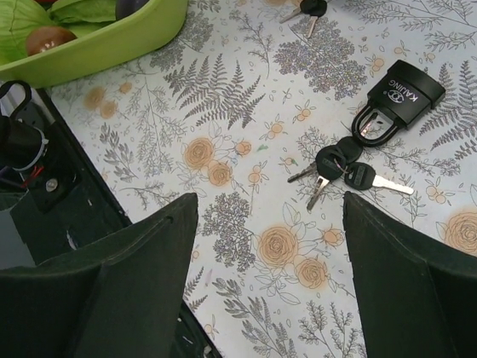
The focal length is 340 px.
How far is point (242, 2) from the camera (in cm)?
46.3
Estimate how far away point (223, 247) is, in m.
0.347
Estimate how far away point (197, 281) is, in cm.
34.3
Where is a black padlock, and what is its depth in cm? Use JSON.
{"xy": [405, 93], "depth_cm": 31.4}
